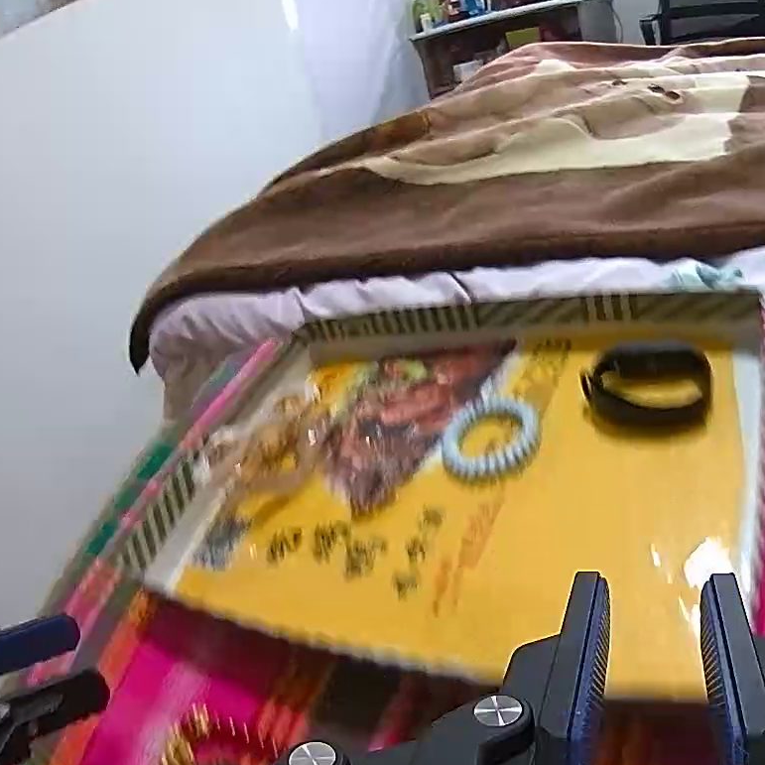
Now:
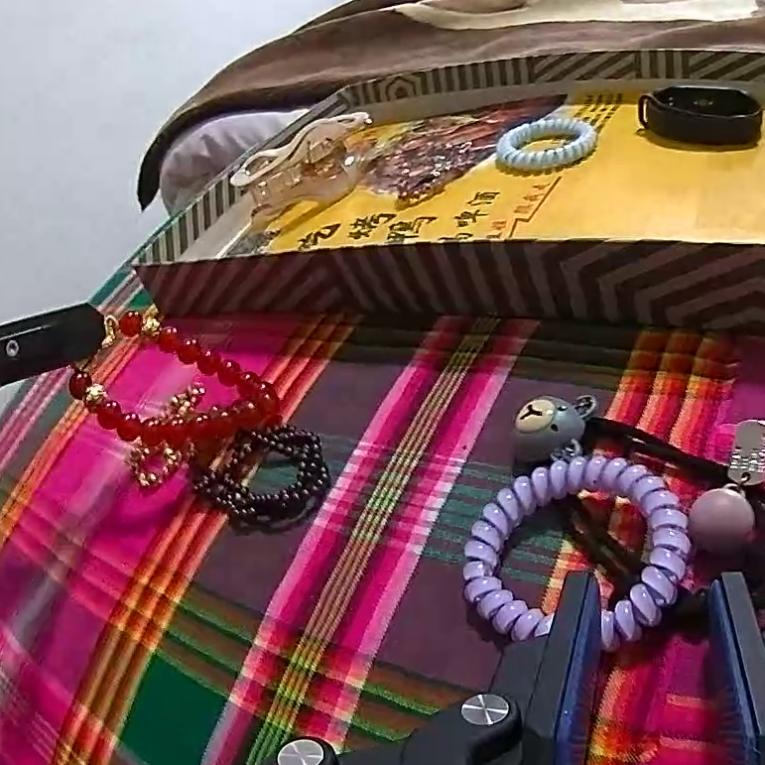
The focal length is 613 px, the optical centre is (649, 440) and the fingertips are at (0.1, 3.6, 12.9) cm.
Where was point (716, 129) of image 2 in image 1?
[662, 417]
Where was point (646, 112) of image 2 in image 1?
[589, 390]
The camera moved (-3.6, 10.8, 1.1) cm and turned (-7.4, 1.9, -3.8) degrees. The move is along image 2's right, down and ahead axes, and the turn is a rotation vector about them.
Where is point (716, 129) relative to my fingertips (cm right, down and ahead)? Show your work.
Match in image 1: (662, 417)
Lens distortion: too large to triangulate
Depth by eye ≈ 27.9 cm
Right of the camera ≈ 3.4 cm
Down from the camera ≈ -15.6 cm
From the fingertips = (right, down, depth) - fingertips = (3.4, -15.6, 27.9) - (0.1, 3.6, 12.9) = (3.3, -19.2, 15.0) cm
Between the fingers? no
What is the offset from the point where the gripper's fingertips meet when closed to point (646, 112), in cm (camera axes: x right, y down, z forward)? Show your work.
Match in image 1: (589, 390)
Lens distortion: too large to triangulate
Depth by eye ≈ 29.3 cm
Right of the camera ≈ -0.2 cm
Down from the camera ≈ -17.4 cm
From the fingertips = (right, down, depth) - fingertips = (-0.2, -17.4, 29.3) - (0.1, 3.6, 12.9) = (-0.3, -21.0, 16.4) cm
Between the fingers? no
